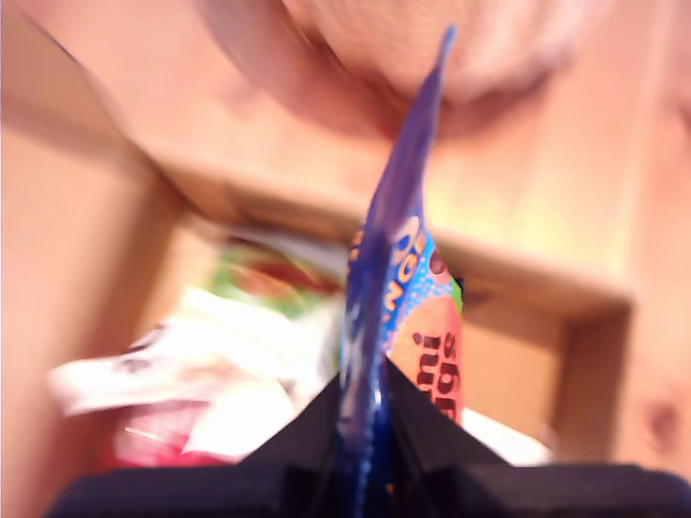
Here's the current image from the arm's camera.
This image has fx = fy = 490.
1. Can you tell how far the spot at [411, 32] is from the camera (mm)? Roughly is fine. Digits only.
219
2. Out of the spot at [509, 52] and the spot at [299, 119], which one is the farther away?
spot at [299, 119]
3. Tell me the distance from the viewpoint to the spot at [205, 76]. Answer in mm. Roughly is fine. Digits only.
294
4. What distance is there between the spot at [411, 32] and the spot at [204, 109] (mm)? Roughly is fine. Digits only.
134
